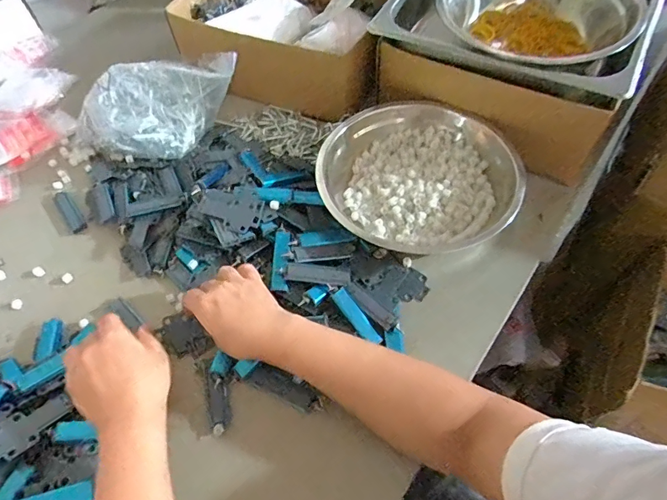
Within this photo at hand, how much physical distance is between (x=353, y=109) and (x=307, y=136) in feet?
0.277

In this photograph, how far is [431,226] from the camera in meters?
0.559

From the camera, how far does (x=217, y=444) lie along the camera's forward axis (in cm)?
45.4

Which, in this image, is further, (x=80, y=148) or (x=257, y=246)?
(x=80, y=148)

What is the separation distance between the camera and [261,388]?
0.474m

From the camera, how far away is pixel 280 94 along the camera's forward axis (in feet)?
2.327

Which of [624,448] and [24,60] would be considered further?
[24,60]

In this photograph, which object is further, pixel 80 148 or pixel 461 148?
pixel 80 148

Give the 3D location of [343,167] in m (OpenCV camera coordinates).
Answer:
(0.013, -0.115, 0.609)

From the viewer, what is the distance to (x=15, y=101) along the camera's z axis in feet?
2.410

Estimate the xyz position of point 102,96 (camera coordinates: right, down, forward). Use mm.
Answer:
(-339, -225, 639)

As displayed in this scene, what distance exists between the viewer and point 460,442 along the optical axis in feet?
1.278

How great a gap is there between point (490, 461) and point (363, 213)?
0.329 metres

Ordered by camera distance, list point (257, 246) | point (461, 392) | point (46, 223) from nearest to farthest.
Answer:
point (461, 392) → point (257, 246) → point (46, 223)

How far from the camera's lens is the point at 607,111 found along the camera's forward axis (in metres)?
0.531

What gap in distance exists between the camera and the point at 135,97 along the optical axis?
64.1 centimetres

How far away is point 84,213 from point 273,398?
385mm

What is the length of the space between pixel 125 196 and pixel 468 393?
0.514 metres

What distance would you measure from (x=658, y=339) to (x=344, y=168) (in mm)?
512

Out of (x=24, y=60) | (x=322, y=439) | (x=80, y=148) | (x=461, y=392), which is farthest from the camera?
(x=24, y=60)

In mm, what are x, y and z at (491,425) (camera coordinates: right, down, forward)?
(140, 155, 385)

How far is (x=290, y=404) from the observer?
46.9 cm

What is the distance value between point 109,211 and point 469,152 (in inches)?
19.65
